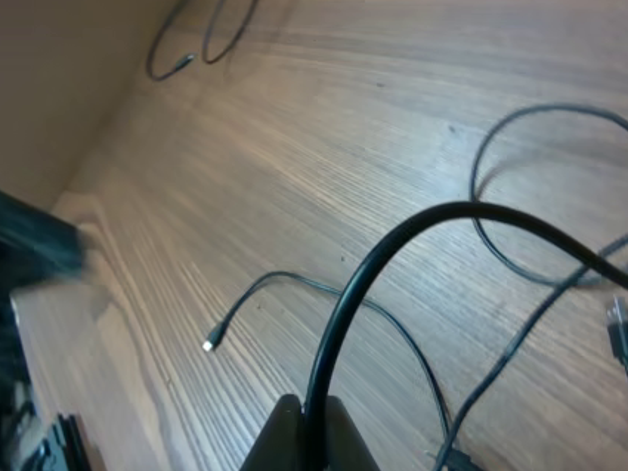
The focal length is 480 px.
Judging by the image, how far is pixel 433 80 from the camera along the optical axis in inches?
14.68

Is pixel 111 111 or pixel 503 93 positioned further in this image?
pixel 111 111

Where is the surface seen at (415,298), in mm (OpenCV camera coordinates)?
(67, 42, 316)

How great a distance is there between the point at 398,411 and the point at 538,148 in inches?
7.33

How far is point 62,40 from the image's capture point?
0.723 m

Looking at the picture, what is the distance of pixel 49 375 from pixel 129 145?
13.06 inches

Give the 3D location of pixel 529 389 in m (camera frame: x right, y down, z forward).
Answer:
(0.116, 0.082, 0.254)

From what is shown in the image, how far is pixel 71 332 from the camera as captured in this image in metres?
0.611

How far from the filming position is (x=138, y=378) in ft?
1.590

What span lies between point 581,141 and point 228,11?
51.3 cm

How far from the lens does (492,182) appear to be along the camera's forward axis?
1.020 feet

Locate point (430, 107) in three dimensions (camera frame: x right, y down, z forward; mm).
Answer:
(89, -98, 366)

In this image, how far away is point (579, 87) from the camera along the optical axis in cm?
29.5

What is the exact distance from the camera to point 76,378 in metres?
0.562

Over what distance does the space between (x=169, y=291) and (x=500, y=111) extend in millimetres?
359

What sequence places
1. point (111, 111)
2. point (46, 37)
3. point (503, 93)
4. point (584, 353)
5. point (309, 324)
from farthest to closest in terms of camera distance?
1. point (111, 111)
2. point (46, 37)
3. point (309, 324)
4. point (503, 93)
5. point (584, 353)

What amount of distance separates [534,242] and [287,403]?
23.8 centimetres

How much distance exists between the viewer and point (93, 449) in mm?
491

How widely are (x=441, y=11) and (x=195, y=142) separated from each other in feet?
1.032

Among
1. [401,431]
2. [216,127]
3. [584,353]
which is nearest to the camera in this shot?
[584,353]

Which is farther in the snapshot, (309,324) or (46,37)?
(46,37)

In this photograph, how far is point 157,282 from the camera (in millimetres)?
522

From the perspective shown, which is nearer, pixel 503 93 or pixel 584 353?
pixel 584 353
